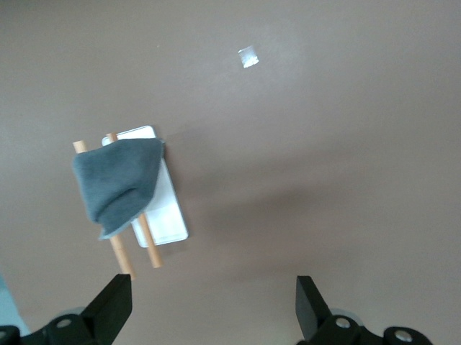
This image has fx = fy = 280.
Operator: After a 6 in push forward along its pointing axis, is the end effector still shy of the cloth at column 119, row 182? Return a boolean.
Robot: true
Operator: Report the horizontal and vertical correction that brings the gripper in line with the cloth at column 119, row 182. (Unit: inches) Digits only. Use signs: + is right and up.
Robot: [-6.4, +1.1]
